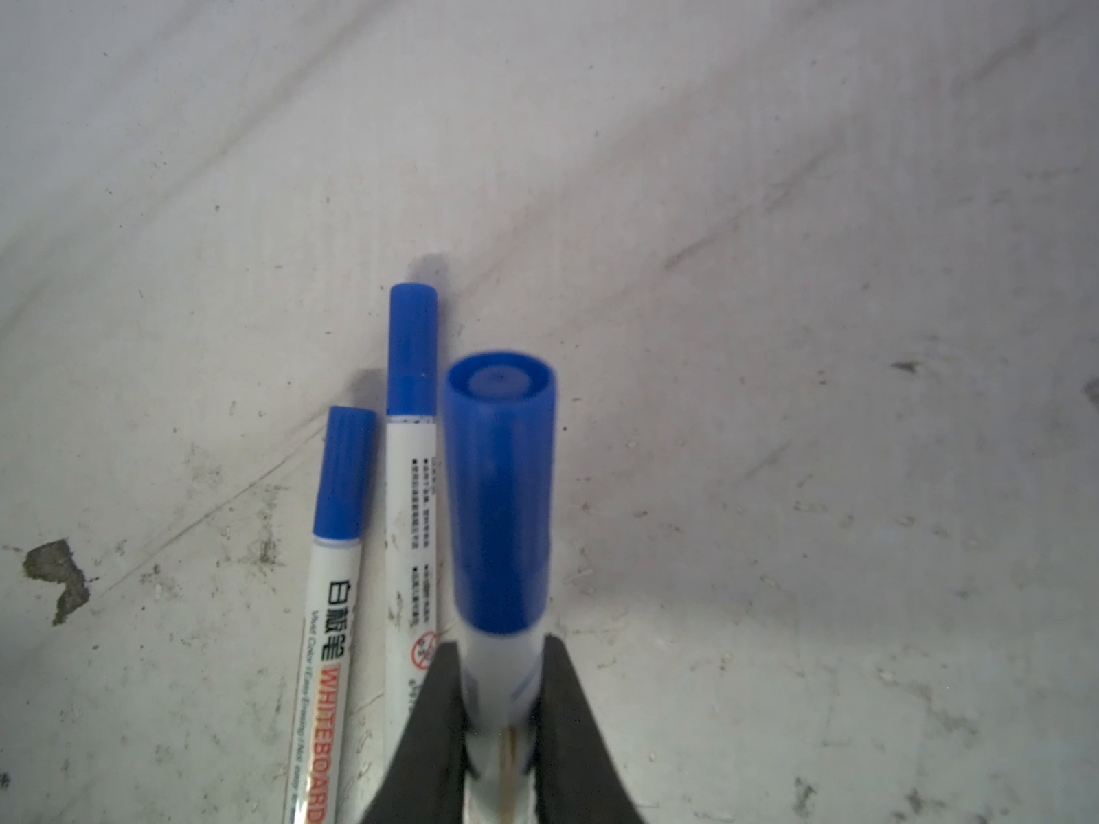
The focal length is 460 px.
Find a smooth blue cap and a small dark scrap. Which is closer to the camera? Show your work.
Smooth blue cap: pixel (414, 301), depth ≈ 12.6 cm
Small dark scrap: pixel (47, 564), depth ≈ 16.6 cm
Compare the depths: 12.6 < 16.6
Closer to the camera: smooth blue cap
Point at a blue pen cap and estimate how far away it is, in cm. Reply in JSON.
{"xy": [349, 430], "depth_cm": 12.9}
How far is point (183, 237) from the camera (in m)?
0.158
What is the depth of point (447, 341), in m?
0.134
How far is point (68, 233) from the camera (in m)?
0.171
